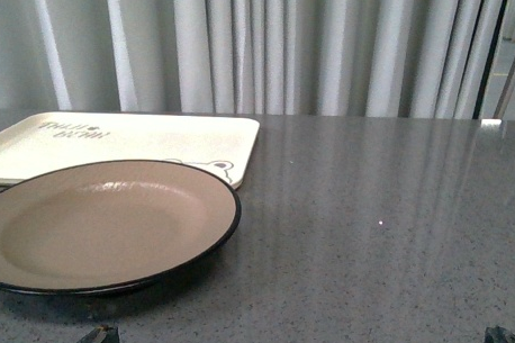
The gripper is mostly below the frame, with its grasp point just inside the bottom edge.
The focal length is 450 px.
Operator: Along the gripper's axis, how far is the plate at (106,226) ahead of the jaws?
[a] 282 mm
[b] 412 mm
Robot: [a]
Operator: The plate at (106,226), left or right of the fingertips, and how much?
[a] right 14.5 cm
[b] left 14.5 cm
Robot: [b]
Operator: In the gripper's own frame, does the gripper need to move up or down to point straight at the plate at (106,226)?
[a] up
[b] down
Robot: [b]
